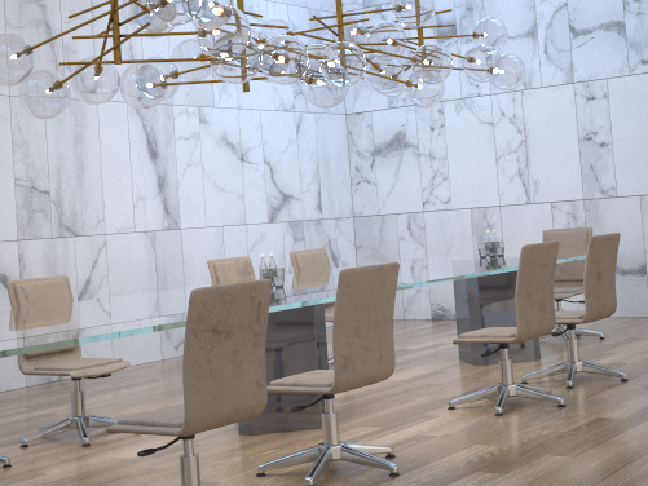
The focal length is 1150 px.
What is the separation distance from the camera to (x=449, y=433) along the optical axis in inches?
253

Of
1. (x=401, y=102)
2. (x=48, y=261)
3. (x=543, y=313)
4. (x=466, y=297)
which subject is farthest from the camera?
(x=401, y=102)

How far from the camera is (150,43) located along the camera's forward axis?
11278mm

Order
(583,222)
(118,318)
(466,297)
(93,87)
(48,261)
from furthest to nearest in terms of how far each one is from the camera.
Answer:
(583,222)
(48,261)
(466,297)
(93,87)
(118,318)

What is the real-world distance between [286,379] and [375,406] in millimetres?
1936

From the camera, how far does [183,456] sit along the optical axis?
192 inches

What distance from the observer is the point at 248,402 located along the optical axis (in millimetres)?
4832

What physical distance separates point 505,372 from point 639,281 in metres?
5.13

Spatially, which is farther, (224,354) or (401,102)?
(401,102)

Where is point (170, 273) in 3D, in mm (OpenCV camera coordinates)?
(-1512, 293, 11373)

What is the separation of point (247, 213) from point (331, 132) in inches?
74.1

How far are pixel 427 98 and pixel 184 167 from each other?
4196mm

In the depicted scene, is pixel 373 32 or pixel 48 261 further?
pixel 48 261

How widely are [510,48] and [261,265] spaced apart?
6369 millimetres

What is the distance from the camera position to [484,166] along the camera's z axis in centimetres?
1281

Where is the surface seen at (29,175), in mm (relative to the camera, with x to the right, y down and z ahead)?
(-2566, -595, 10027)

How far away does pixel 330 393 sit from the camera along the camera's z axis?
5.40 metres

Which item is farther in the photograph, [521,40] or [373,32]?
[521,40]

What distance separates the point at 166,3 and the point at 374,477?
97.5 inches

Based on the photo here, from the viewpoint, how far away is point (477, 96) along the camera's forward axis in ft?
42.0

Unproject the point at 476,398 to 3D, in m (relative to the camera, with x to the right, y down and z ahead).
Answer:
(0.95, 0.96, 7.19)

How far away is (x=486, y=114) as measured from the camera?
1274 centimetres

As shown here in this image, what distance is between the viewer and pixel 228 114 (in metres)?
12.2
